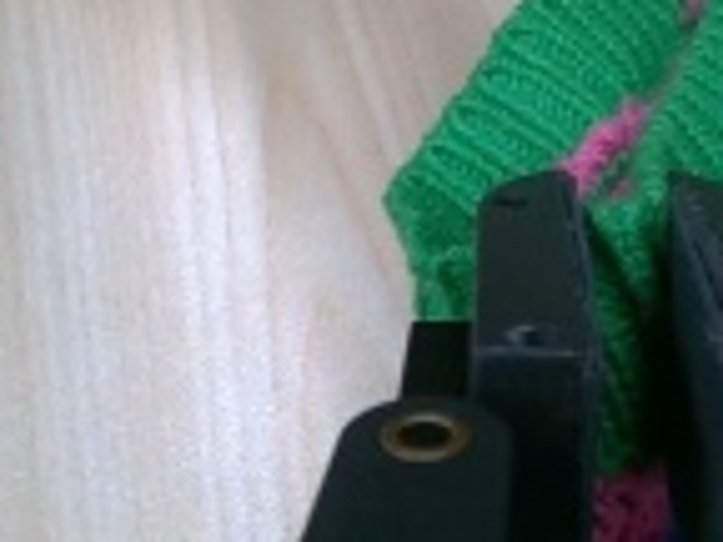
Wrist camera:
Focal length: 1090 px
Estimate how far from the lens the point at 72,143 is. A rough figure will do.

approximately 19 centimeters

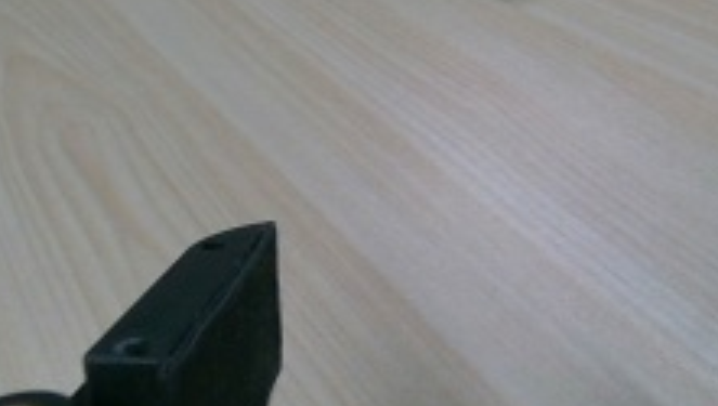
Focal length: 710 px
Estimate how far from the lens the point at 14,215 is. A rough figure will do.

approximately 20 centimeters

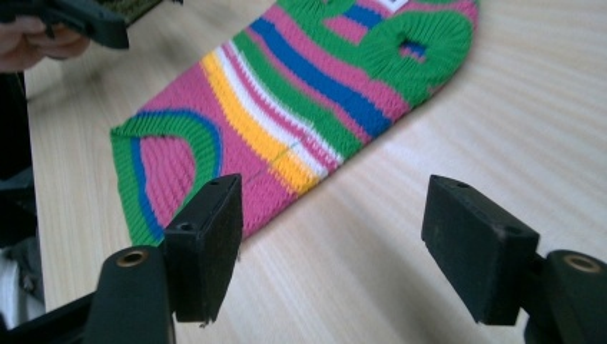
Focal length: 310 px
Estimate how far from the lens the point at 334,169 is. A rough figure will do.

approximately 17 centimeters

